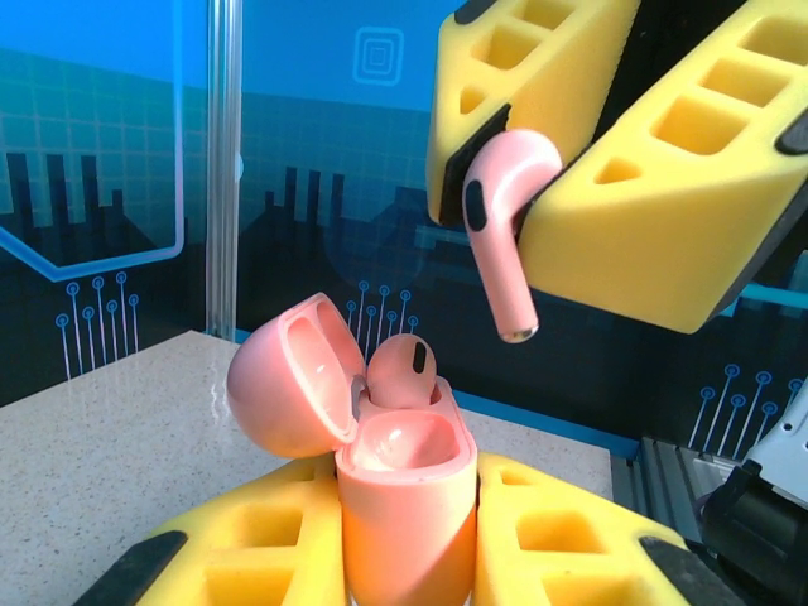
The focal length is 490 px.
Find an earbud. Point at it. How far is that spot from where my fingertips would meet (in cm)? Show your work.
Where the fingertips would meet: pixel (410, 482), depth ≈ 9.3 cm
Earbud: pixel (402, 369), depth ≈ 8.9 cm
Ahead = object depth - fingertip depth = 8.9 - 9.3 = -0.4 cm
Right of the fingertips ≈ -0.2 cm
Down from the fingertips ≈ -2.2 cm
Straight-line distance = √(ahead² + right² + down²) = √((-0.4)² + (-0.2)² + (-2.2)²) = 2.2 cm
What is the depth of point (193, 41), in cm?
72.9
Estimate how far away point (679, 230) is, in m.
0.070
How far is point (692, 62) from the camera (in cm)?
7.7
